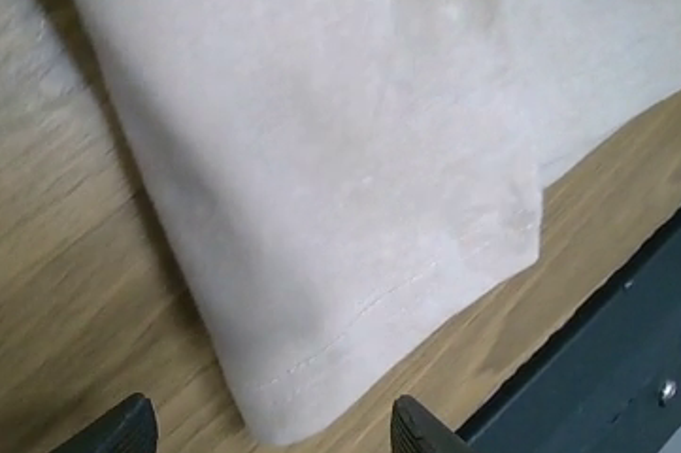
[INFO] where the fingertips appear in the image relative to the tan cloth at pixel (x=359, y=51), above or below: below
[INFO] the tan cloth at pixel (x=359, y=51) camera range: 6.2 inches
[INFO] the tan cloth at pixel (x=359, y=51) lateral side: right
